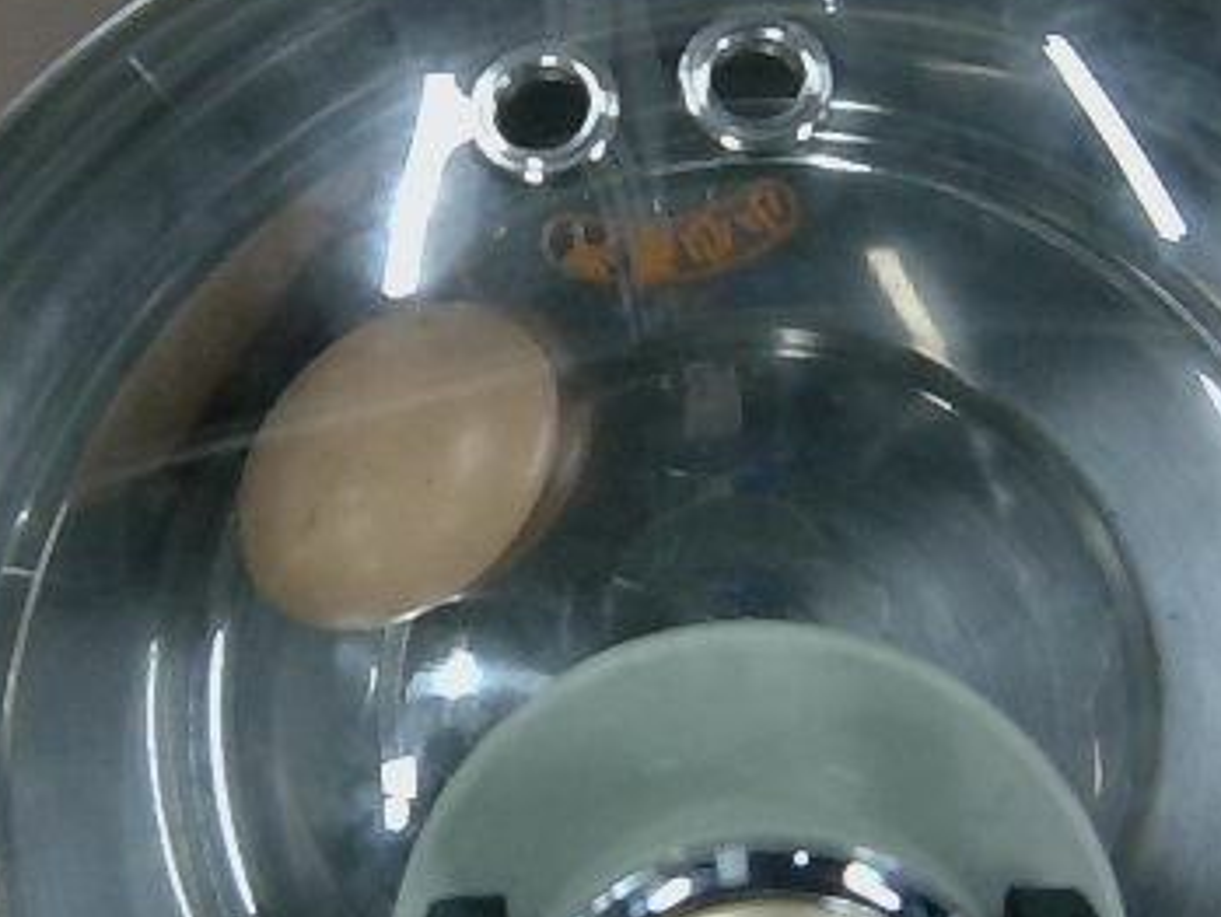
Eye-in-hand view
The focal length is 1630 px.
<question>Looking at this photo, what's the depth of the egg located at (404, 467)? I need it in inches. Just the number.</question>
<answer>10.1</answer>
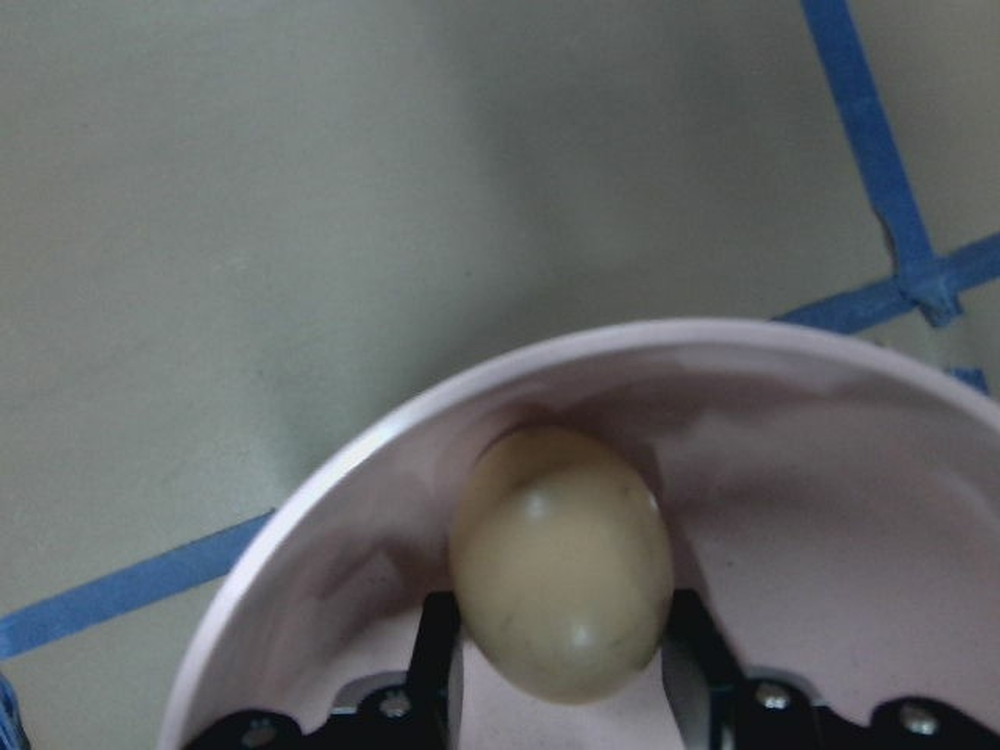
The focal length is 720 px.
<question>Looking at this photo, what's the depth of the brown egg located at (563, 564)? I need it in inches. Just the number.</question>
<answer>5.4</answer>
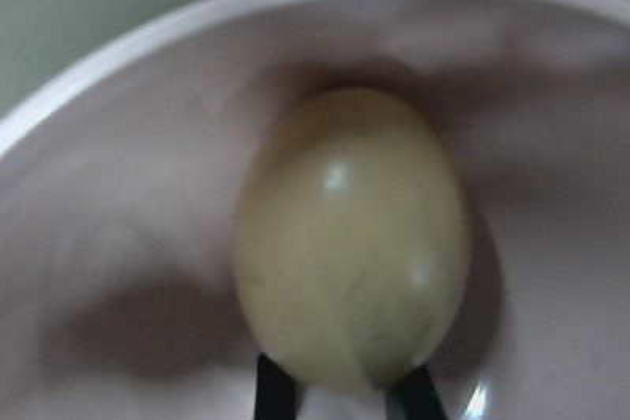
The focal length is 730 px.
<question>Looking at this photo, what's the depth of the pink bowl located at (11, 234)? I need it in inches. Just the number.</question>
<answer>6.1</answer>
